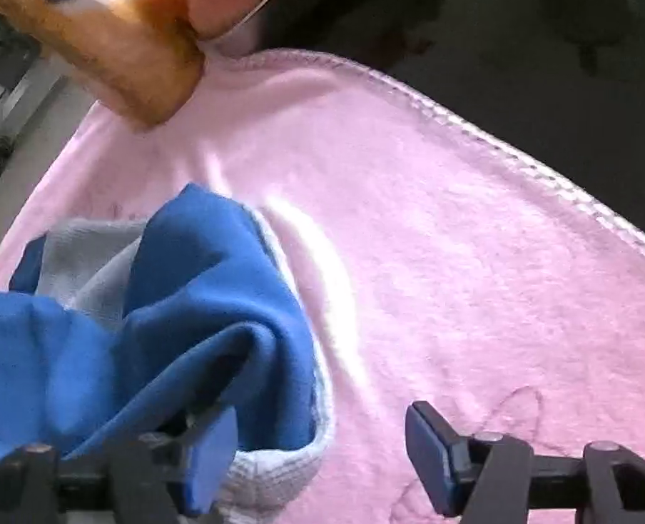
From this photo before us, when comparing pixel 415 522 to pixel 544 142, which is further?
pixel 544 142

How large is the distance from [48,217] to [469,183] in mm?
423

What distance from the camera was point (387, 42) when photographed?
305 mm

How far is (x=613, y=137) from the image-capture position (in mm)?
199

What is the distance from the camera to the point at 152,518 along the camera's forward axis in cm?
6.6

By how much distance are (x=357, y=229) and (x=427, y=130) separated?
0.200ft

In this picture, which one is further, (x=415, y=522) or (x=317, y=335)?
(x=317, y=335)

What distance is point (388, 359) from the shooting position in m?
0.21

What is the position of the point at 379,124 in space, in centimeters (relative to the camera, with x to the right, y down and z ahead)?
(3.0, -7.3, 27.4)

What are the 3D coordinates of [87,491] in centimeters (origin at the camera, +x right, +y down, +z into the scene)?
(-4.1, 4.0, 8.1)

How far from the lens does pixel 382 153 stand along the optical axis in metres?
0.27

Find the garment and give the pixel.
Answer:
(141, 344)

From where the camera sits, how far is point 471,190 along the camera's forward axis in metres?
0.23

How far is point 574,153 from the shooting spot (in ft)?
0.68

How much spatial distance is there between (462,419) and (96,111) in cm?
49.2

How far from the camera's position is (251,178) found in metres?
0.31

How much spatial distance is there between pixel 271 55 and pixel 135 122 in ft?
0.48

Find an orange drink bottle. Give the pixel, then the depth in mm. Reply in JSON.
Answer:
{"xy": [54, 2], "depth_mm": 314}

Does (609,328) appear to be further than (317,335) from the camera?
No
